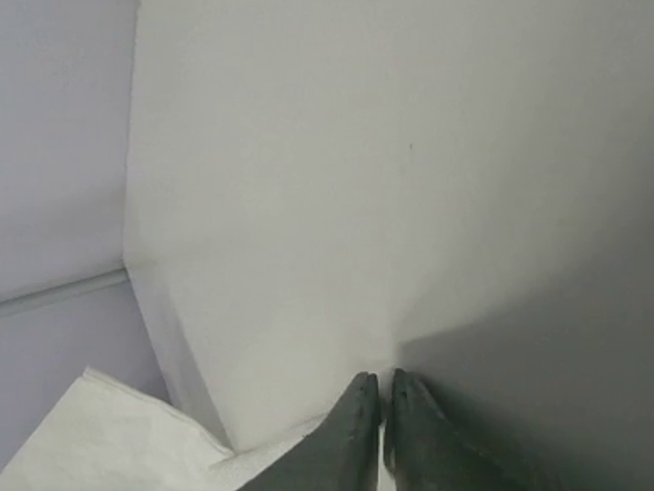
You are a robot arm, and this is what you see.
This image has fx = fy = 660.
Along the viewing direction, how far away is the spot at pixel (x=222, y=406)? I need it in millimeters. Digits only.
453

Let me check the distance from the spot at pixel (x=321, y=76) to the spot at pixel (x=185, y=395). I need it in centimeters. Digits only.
60.1

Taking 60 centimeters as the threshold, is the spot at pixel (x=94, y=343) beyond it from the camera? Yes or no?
yes

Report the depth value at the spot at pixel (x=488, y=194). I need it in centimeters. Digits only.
10.2

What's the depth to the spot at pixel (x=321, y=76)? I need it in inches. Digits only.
5.8

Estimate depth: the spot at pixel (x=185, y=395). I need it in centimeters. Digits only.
69.8

